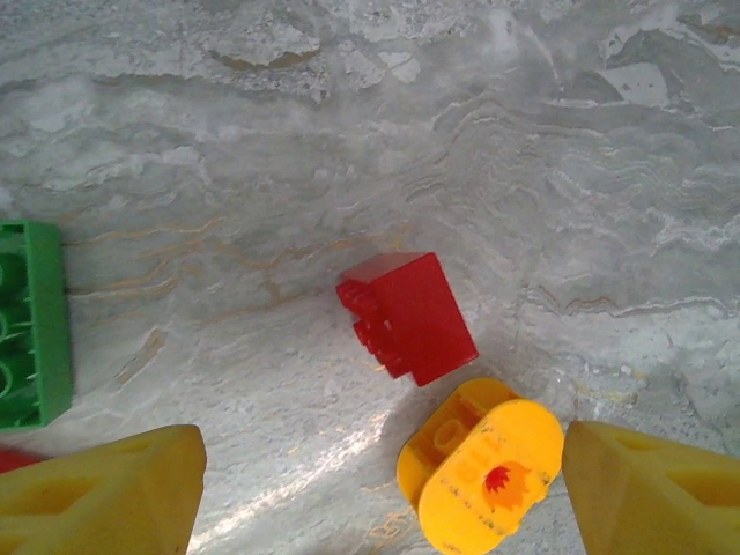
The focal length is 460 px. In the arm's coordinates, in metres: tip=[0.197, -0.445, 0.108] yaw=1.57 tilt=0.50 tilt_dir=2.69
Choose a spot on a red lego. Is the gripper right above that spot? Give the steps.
Red lego: at (409, 324)
Going straight down, the gripper lands at: (329, 367)
Gap right in the image ≈ 0.013 m
Gap up in the image ≈ 0.023 m
Image right, in the arm's axes = (cos(yaw), sin(yaw)) = (cos(1.57), sin(1.57)) = (0.001, 1.000)
Image up, in the arm's axes = (-sin(yaw), cos(yaw)) = (-1.000, 0.001)
Move = gap right × image right + gap up × image up = 0.013 × (0.001, 1.000) + 0.023 × (-1.000, 0.001) = (-0.023, 0.013) m
New position = tip + move = (0.197, -0.445) + (-0.023, 0.013) = (0.174, -0.432) m
Length of the move = √((-0.023)² + 0.013²) = 0.026 m
Lined up (within 0.02 m)? 0.026 ≥ 0.02, so no
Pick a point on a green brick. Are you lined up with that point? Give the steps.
Green brick: at (35, 330)
Going straight down, the gripper lands at: (329, 367)
Gap right in the image ≈ -0.093 m
Gap up in the image ≈ 0.020 m
Image right, in the arm's axes = (cos(yaw), sin(yaw)) = (cos(1.57), sin(1.57)) = (0.001, 1.000)
Image up, in the arm's axes = (-sin(yaw), cos(yaw)) = (-1.000, 0.001)
Move = gap right × image right + gap up × image up = -0.093 × (0.001, 1.000) + 0.020 × (-1.000, 0.001) = (-0.020, -0.093) m
New position = tip + move = (0.197, -0.445) + (-0.020, -0.093) = (0.177, -0.538) m
Length of the move = √((-0.020)² + (-0.093)²) = 0.095 m
Lined up (within 0.02 m)? 0.095 ≥ 0.02, so no
